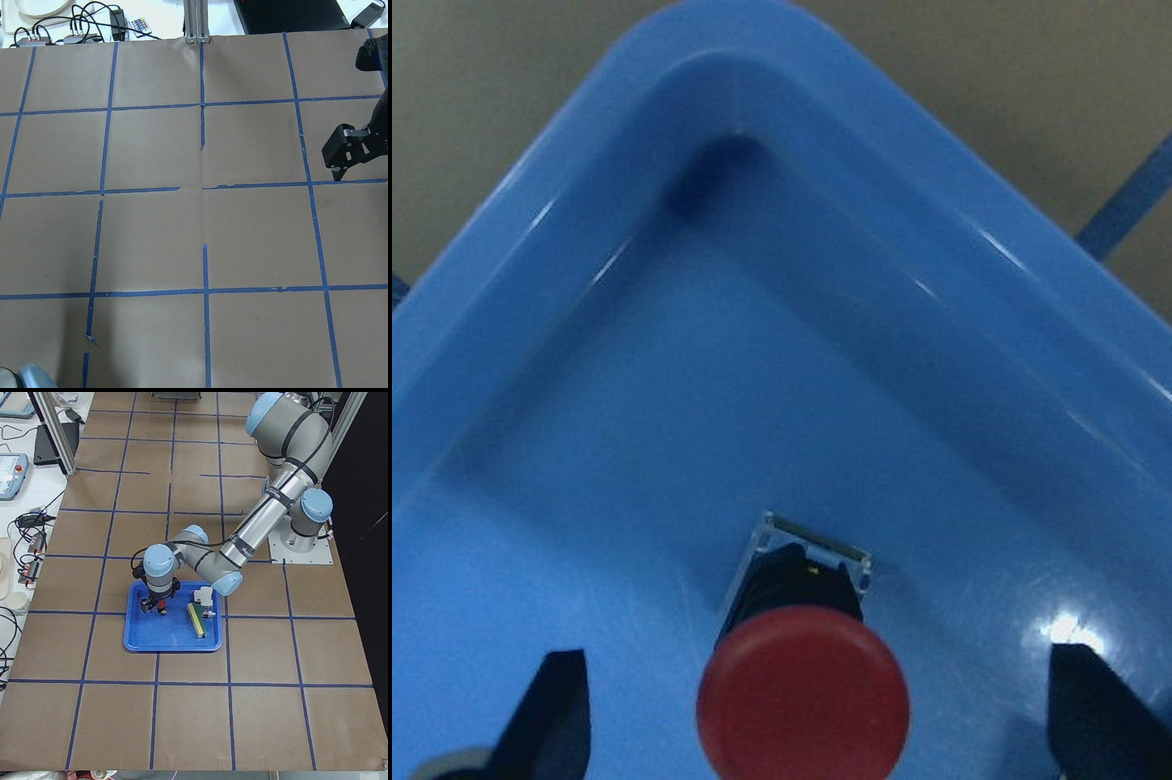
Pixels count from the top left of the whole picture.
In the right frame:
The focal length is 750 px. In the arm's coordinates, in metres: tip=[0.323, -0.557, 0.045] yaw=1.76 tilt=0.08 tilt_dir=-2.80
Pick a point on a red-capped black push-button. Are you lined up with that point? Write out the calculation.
Red-capped black push-button: at (803, 695)
Where the gripper would land: (813, 663)
Offset right in the picture ≈ -0.003 m
Offset up in the picture ≈ 0.003 m
Picture right, in the arm's axes = (cos(yaw), sin(yaw)) = (cos(1.76), sin(1.76)) = (-0.188, 0.982)
Picture up, in the arm's axes = (-sin(yaw), cos(yaw)) = (-0.982, -0.188)
Move = offset right × picture right + offset up × picture up = -0.003 × (-0.188, 0.982) + 0.003 × (-0.982, -0.188) = (-0.002, -0.004) m
Target = tip + move = (0.323, -0.557) + (-0.002, -0.004) = (0.321, -0.561) m
Distance to move = √((-0.002)² + (-0.004)²) = 0.004 m
Lined up (within 0.02 m)? 0.004 < 0.02, so yes
